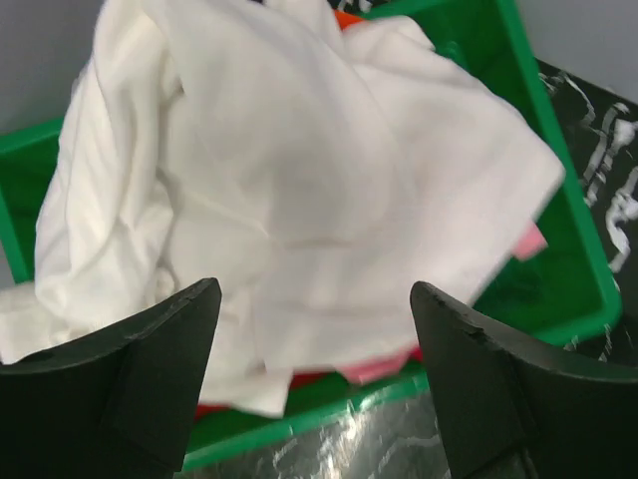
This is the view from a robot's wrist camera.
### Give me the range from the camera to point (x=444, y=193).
Approx. 20.8 centimetres

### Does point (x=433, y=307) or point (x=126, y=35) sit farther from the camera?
Point (x=126, y=35)

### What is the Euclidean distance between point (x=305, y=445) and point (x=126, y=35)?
Approx. 30.0 centimetres

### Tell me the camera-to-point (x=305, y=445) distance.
Approx. 31.2 centimetres

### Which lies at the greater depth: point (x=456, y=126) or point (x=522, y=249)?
Point (x=522, y=249)

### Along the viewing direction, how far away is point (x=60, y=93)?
Approx. 28.8 centimetres

